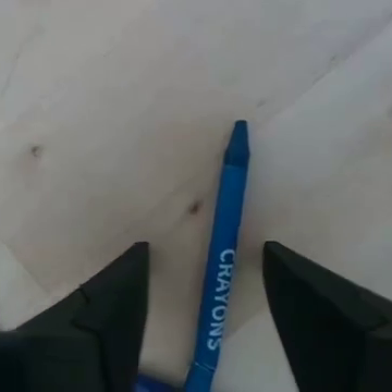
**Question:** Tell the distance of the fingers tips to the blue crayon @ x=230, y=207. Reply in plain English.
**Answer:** 22mm from the fingertips.

